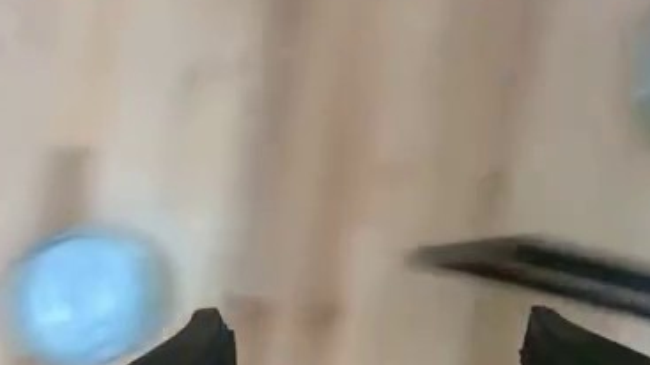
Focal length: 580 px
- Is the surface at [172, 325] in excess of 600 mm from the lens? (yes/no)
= No
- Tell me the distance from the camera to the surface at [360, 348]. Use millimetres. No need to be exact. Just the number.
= 384
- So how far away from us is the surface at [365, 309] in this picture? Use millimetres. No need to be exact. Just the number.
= 389
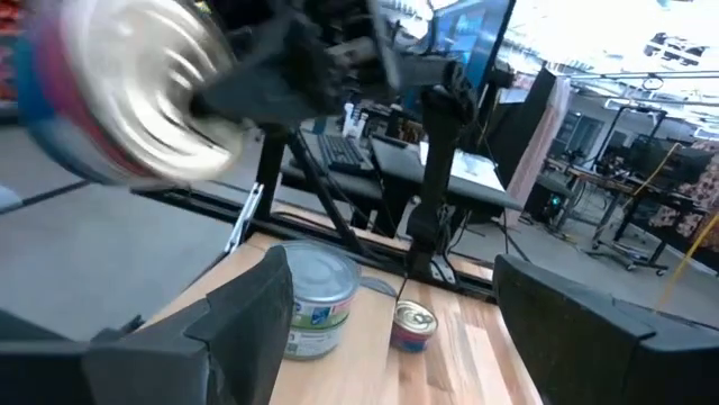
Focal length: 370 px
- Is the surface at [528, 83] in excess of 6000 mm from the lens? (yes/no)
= No
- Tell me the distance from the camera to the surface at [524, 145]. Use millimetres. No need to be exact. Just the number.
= 3595
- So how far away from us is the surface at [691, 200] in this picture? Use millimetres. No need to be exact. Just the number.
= 4185
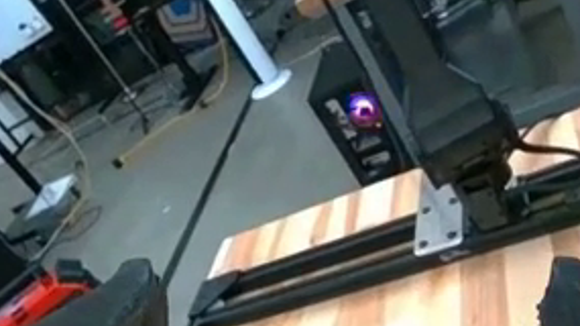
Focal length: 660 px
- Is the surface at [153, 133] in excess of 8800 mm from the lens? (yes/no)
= No
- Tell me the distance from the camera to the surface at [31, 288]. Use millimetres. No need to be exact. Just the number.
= 2696
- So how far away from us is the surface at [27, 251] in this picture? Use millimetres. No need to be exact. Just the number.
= 4038
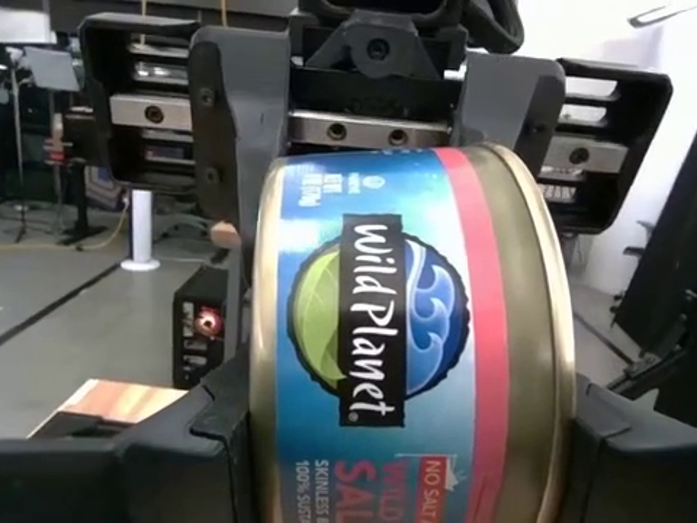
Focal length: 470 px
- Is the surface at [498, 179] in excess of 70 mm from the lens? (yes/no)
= Yes
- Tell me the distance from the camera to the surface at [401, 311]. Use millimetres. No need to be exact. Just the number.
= 74
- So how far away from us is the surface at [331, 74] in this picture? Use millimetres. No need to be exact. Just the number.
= 150
